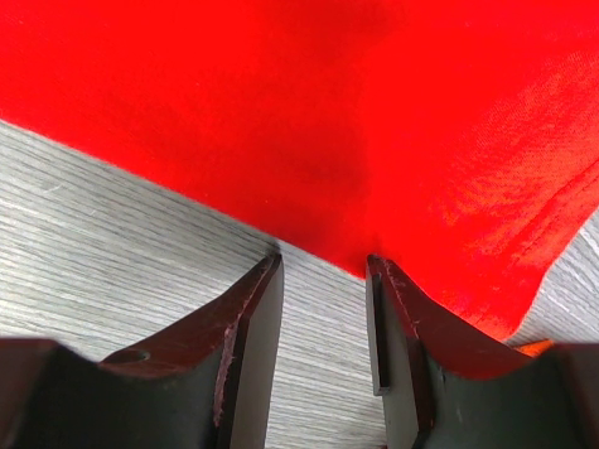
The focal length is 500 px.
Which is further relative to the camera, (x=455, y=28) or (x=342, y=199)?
(x=342, y=199)

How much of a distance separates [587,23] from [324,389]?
0.16 metres

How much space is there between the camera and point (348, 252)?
0.15 meters

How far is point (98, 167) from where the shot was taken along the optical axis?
0.12 meters

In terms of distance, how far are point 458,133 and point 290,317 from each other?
8.3 centimetres

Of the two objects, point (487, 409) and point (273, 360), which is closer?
point (487, 409)

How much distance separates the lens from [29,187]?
0.378ft

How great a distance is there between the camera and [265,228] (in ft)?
0.46

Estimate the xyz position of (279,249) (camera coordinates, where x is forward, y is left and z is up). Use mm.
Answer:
(149, 6, -7)

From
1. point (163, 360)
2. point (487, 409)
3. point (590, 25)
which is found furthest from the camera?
point (590, 25)

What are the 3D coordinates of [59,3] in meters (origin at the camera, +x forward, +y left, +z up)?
(0.091, 0.044, 0.041)

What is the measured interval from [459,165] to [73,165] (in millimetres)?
103

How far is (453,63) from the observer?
122mm

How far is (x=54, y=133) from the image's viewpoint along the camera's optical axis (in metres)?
0.11

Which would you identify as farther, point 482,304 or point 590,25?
point 482,304

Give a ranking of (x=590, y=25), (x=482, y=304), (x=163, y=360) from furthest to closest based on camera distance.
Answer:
(x=482, y=304) > (x=590, y=25) > (x=163, y=360)

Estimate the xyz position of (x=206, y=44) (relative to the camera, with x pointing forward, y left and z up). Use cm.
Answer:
(10.3, 1.9, 3.8)

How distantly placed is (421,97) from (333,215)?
4.1cm

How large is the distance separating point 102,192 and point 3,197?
0.02m

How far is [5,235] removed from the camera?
0.12 m

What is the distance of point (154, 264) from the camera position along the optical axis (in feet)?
0.46

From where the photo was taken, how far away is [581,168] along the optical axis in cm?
15.9
